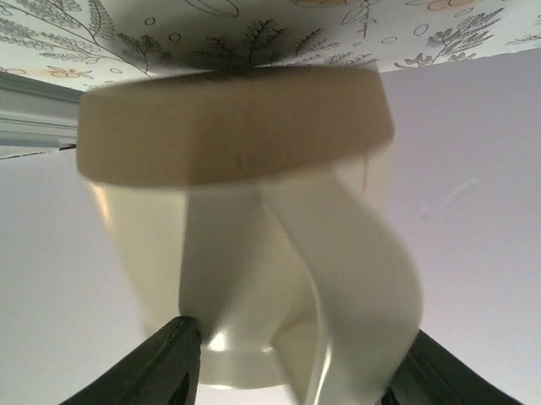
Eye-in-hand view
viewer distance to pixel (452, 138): 23.1 cm
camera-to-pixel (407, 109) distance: 23.4 cm
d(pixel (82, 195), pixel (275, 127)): 28.0 cm
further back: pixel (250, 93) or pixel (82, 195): pixel (82, 195)
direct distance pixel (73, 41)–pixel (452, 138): 21.6 cm
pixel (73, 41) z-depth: 10.0 cm
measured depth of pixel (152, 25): 9.5 cm
